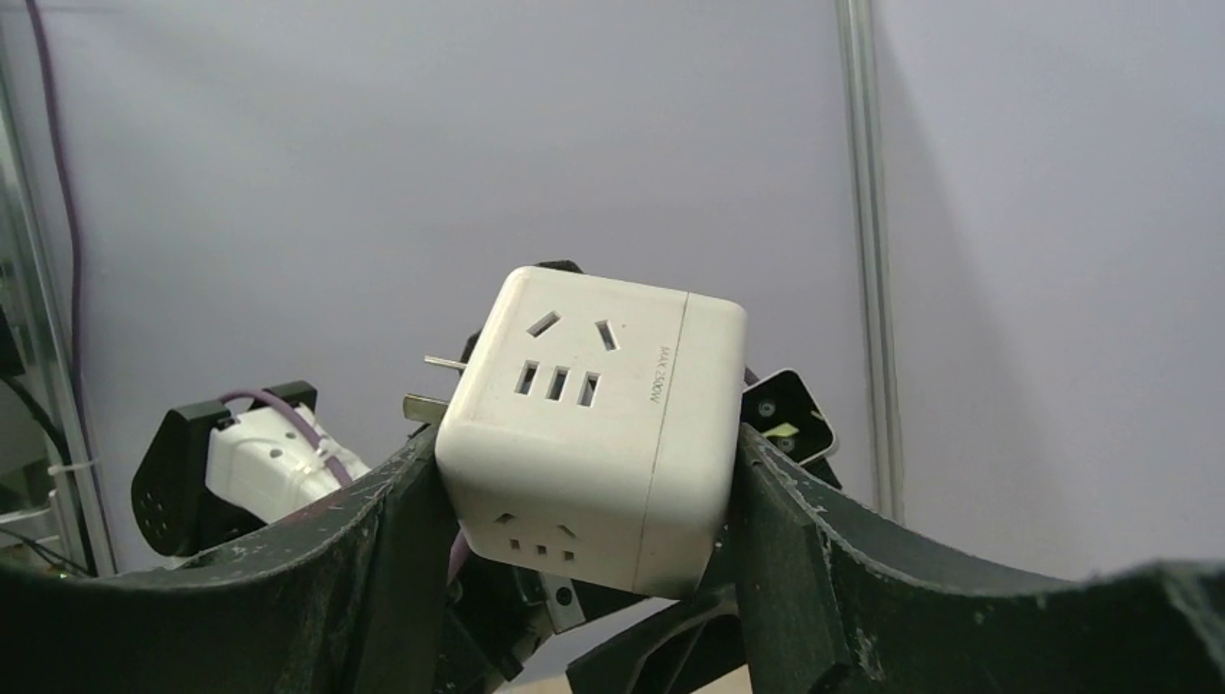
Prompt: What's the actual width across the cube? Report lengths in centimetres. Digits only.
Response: 5.5

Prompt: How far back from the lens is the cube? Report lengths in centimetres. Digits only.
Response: 11.7

